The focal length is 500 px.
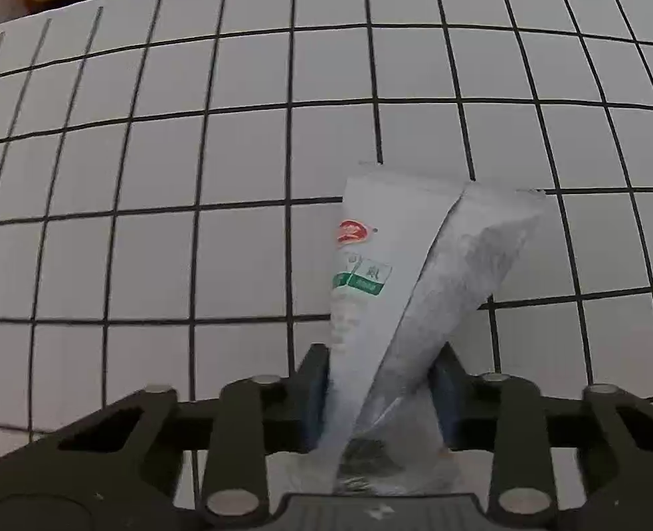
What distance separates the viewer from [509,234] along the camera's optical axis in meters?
0.139

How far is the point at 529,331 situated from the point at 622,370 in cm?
4.4

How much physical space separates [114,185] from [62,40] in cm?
11.2

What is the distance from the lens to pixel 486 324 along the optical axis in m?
0.180

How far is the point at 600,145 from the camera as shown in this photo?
0.200 metres

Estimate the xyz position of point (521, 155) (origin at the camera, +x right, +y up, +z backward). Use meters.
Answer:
(0.084, 0.048, -0.200)

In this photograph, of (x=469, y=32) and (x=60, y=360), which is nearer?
(x=60, y=360)

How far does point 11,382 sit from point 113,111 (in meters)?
0.134

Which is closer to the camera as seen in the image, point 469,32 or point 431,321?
point 431,321

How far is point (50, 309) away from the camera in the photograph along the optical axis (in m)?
0.190

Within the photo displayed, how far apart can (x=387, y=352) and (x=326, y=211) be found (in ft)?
0.284

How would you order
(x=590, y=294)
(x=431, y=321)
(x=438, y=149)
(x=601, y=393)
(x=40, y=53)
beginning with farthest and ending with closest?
(x=40, y=53) → (x=438, y=149) → (x=590, y=294) → (x=431, y=321) → (x=601, y=393)

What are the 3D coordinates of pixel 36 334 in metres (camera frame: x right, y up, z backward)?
(-0.126, -0.031, -0.187)

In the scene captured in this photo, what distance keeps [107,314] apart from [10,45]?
192mm

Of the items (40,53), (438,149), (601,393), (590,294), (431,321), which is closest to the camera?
(601,393)

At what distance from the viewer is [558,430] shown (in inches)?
3.32

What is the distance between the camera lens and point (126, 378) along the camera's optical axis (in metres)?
0.181

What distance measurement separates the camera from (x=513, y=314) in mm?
181

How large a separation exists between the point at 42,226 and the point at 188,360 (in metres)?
0.096

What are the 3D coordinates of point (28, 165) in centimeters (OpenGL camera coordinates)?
(-15.0, 4.7, -21.2)

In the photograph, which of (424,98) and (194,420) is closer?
(194,420)

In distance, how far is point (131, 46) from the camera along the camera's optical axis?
229mm

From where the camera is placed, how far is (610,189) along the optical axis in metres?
0.194
